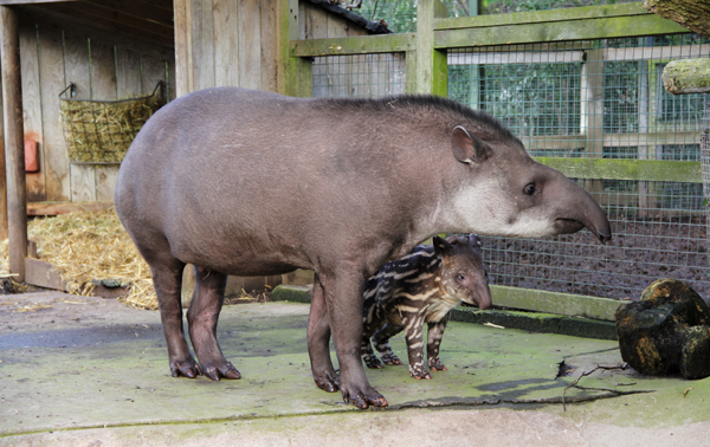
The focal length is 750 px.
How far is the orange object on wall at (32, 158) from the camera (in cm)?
895.3
